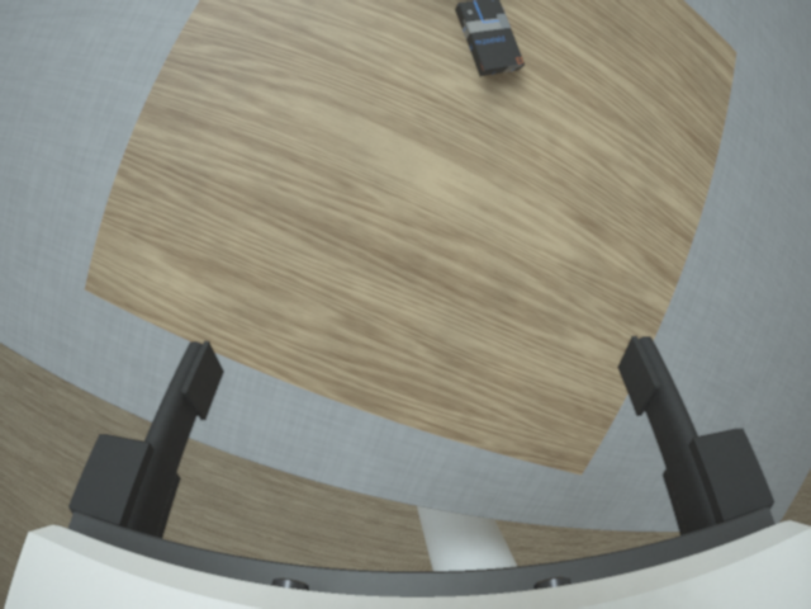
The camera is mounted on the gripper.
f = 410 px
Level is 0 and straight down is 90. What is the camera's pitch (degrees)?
77
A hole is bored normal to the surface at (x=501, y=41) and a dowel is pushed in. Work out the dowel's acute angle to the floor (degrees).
90
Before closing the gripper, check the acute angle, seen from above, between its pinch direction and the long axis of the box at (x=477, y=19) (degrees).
74
